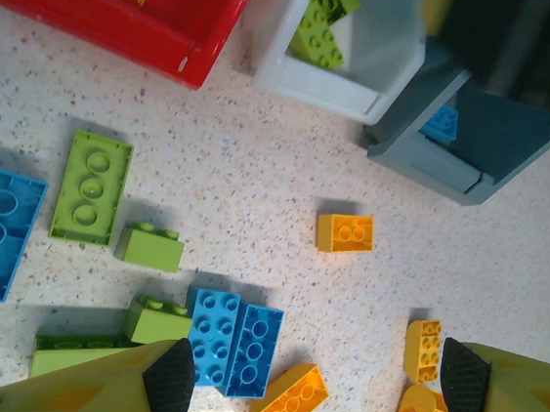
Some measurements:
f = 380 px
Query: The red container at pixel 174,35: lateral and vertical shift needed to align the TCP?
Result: That's 8.4 cm left and 6.9 cm up.
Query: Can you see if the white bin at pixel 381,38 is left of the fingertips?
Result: No
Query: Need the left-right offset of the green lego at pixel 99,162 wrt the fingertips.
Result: Something like 13.2 cm left.
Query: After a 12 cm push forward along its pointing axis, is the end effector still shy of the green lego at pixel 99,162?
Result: Yes
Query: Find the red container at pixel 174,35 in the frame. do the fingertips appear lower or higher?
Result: The fingertips are lower in the frame.
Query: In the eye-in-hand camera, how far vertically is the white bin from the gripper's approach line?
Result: You need 6.5 cm up.
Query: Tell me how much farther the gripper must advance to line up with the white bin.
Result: It's 29.0 cm.
